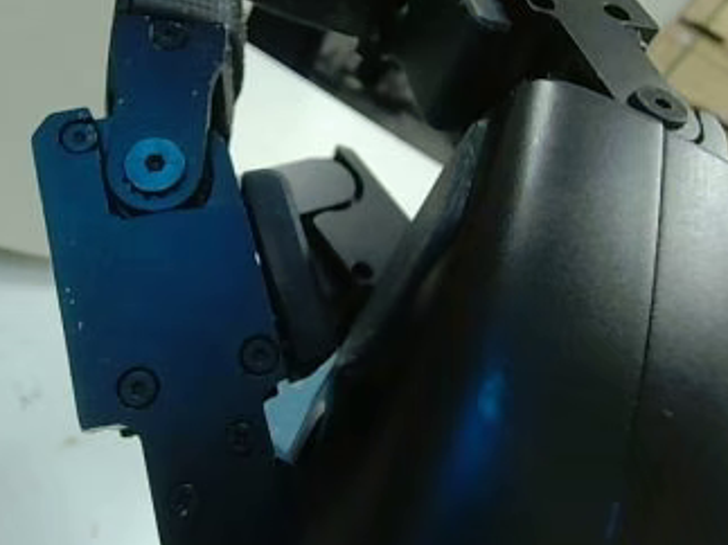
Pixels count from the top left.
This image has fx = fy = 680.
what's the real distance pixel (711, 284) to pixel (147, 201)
Approx. 56 mm
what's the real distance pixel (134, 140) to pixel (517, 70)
Approx. 54 mm
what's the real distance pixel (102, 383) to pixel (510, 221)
Approx. 44 mm
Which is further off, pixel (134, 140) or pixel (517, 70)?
Pixel (517, 70)
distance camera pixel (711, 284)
Approx. 63 mm
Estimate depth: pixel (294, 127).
Approx. 498 mm
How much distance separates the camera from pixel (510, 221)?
Approx. 61 mm
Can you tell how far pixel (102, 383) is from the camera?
Approx. 70 mm
